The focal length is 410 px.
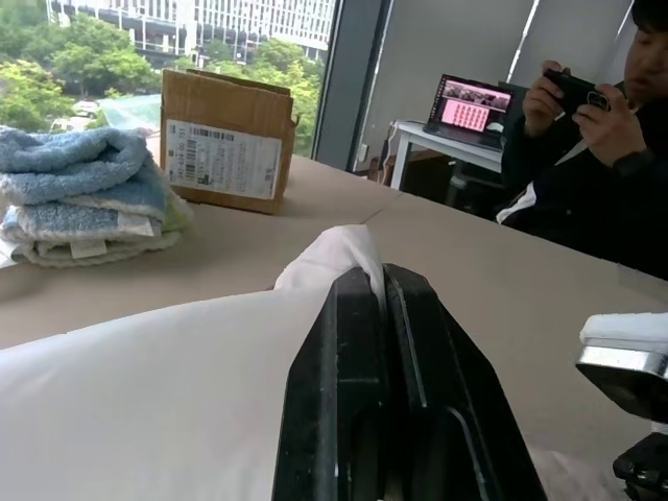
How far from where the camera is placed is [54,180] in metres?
0.305

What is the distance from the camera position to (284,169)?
0.455 m

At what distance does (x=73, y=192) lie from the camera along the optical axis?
0.310m

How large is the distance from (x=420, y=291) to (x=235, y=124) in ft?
1.290

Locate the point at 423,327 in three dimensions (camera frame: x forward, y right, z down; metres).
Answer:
(0.068, 0.015, 0.012)

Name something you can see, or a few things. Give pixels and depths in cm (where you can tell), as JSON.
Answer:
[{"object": "person", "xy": [600, 137], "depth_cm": 76.4}, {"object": "drawstring bag", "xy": [158, 387]}, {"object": "cardboard box", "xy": [224, 156], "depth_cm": 44.0}]

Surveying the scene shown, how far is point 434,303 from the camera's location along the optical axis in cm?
7.4

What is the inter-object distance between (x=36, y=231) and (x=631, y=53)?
1.096 metres

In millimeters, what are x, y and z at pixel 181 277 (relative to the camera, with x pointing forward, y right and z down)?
(329, -123, 19)

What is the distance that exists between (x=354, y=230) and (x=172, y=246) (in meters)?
0.304

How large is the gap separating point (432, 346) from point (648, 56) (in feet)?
3.532

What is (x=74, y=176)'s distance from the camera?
311 millimetres

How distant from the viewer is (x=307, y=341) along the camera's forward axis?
7.0 centimetres

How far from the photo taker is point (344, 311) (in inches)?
2.87

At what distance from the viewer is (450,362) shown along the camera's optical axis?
0.208ft

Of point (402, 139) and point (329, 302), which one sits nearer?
point (329, 302)

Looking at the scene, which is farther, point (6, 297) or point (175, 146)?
point (175, 146)

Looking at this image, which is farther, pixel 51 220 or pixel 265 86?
pixel 265 86
